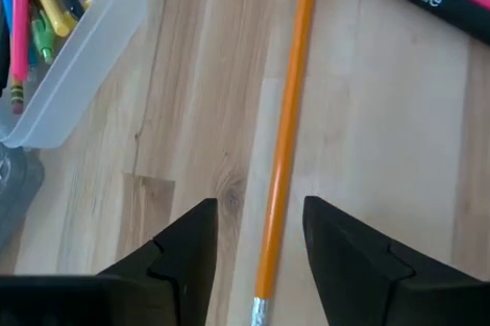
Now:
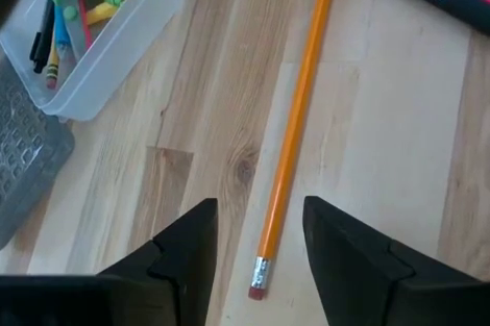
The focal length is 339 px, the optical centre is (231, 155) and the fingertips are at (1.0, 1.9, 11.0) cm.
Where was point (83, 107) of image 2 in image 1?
[50, 134]
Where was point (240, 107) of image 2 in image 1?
[222, 129]
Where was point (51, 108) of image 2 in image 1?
[14, 138]
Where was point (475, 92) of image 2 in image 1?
[479, 108]
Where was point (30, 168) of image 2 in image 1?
[0, 199]
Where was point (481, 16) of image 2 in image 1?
[480, 23]
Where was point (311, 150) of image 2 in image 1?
[303, 172]
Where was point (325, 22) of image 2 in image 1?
[309, 31]
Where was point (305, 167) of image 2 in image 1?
[298, 188]
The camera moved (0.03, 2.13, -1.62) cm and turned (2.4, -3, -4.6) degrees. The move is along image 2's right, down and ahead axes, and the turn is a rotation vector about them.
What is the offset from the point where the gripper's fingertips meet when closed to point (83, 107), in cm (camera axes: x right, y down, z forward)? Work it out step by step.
Match in image 1: (50, 134)
Lens distortion: small
Without the rotation = (50, 134) rotated by (-2.4, 3, 4.6) degrees = (74, 135)
Parallax in y = 135 - 107 = 28 px
Pixels from centre = 135 - 155 = -20 px
Depth = (focal length * move down - pixels from centre * move ahead) / parallax = (339 * 2.13 - (-20) * (-1.62)) / 28 = (722.07 - 32.4) / 28 = 689.67 / 28 = 24.6 cm
Right of the camera = (x - centre x) * depth / focal length = (83 - 231) * 24.6 / 339 = -10.7 cm
Down from the camera = (y - centre y) * depth / focal length = (107 - 155) * 24.6 / 339 = -3.5 cm
Offset = (right, down, depth) - fingertips = (-10.7, -3.5, 24.6) - (1.0, 1.9, 11.0) = (-11.7, -5.4, 13.6) cm
Would closing now pinch that exact spot? no
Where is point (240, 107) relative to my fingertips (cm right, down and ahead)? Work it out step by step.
Match in image 1: (222, 129)
Lens distortion: small
Without the rotation = (222, 129) rotated by (-2.4, 3, 4.6) degrees = (241, 143)
Parallax in y = 143 - 107 = 36 px
Pixels from centre = 143 - 155 = -12 px
Depth = (focal length * move down - pixels from centre * move ahead) / parallax = (339 * 2.13 - (-12) * (-1.62)) / 36 = (722.07 - 19.44) / 36 = 702.63 / 36 = 19.5 cm
Right of the camera = (x - centre x) * depth / focal length = (240 - 231) * 19.5 / 339 = 0.5 cm
Down from the camera = (y - centre y) * depth / focal length = (107 - 155) * 19.5 / 339 = -2.8 cm
Offset = (right, down, depth) - fingertips = (0.5, -2.8, 19.5) - (1.0, 1.9, 11.0) = (-0.5, -4.7, 8.5) cm
Would closing now pinch that exact spot? no
